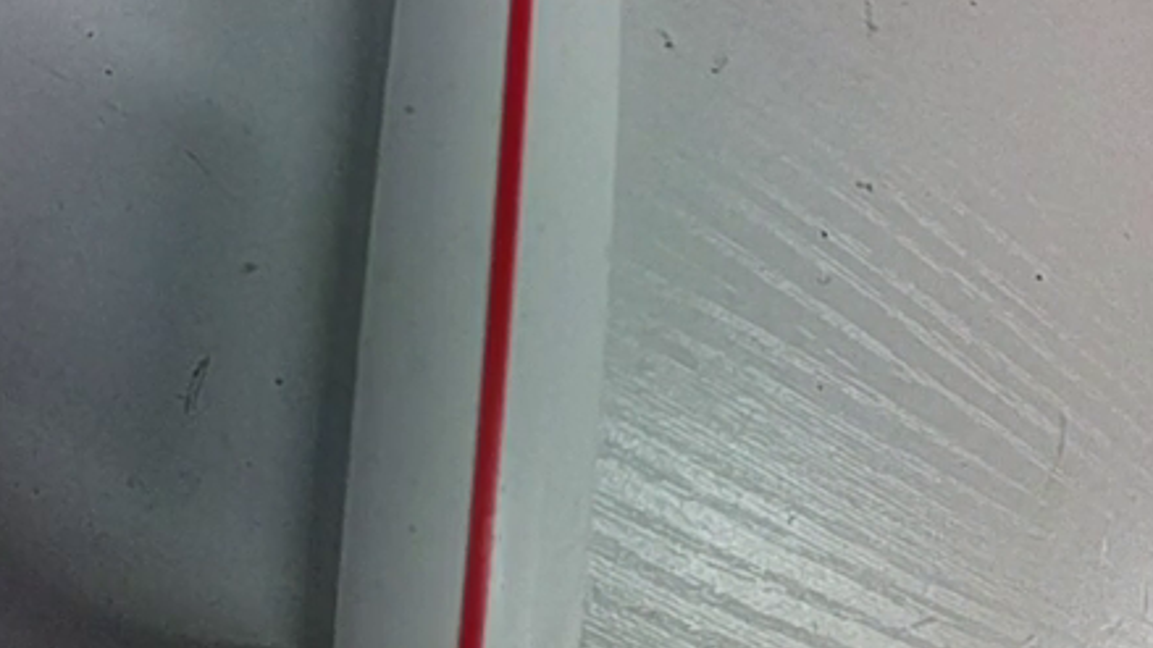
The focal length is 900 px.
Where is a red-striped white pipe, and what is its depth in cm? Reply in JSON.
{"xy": [460, 594], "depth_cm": 9.3}
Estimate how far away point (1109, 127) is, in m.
0.11
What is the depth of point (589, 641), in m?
0.10
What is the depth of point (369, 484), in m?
0.10
